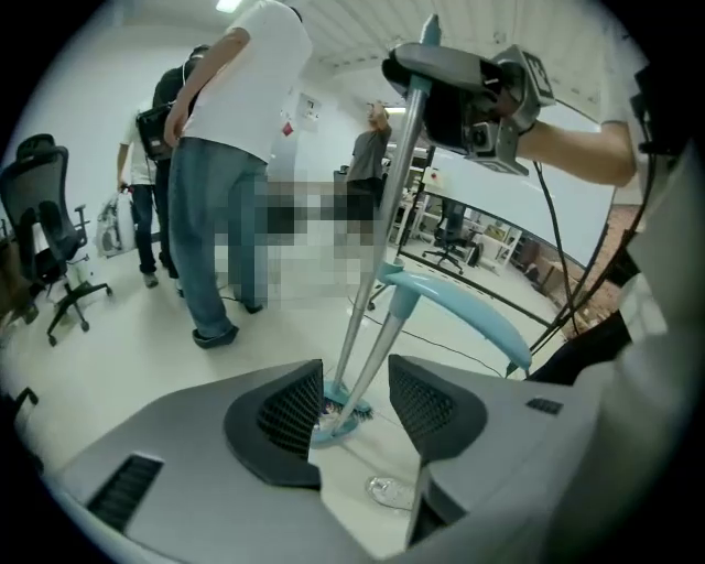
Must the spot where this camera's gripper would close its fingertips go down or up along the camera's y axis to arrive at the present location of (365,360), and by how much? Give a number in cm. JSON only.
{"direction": "down", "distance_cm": 36.9}

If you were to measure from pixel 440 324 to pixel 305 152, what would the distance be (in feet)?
10.233

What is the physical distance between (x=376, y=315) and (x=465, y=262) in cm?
254.0

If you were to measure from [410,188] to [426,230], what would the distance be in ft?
3.396

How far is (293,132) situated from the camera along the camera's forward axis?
167.6 cm

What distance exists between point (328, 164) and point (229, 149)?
121.71 inches

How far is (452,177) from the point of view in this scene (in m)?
0.810

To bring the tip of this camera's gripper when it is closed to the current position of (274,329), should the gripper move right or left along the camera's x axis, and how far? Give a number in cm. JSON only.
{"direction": "left", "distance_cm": 44.7}

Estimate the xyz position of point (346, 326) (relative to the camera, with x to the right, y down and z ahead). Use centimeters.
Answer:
(-5.1, 28.9, 97.7)

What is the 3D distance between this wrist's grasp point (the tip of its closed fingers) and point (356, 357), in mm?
780

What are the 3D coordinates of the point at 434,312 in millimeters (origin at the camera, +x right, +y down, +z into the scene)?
(661, 279, 1286)

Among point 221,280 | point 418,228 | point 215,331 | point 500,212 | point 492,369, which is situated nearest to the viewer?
point 215,331

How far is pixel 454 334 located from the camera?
109.1cm

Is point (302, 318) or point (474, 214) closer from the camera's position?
point (302, 318)

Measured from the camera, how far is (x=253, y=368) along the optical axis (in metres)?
0.624

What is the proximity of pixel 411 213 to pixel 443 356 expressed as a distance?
950 mm

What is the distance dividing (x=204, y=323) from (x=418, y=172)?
3.784 meters

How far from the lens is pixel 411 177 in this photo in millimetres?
2895

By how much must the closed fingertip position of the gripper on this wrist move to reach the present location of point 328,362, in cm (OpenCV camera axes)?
(-13.4, 35.5, 63.7)

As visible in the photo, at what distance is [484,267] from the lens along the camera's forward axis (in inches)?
115.18

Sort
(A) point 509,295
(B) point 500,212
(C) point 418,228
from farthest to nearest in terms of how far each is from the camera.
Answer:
(C) point 418,228 > (A) point 509,295 > (B) point 500,212

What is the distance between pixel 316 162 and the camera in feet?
8.610

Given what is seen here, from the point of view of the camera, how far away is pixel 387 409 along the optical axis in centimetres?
60.1

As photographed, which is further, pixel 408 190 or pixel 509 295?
pixel 408 190

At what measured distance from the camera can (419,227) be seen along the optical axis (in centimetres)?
345.2

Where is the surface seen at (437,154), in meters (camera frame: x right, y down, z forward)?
(0.500, -0.750, 0.801)

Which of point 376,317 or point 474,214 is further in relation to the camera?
point 474,214
